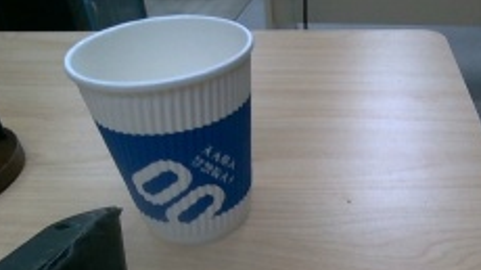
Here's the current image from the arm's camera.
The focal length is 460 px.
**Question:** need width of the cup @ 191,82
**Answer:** About 2.5 in across.

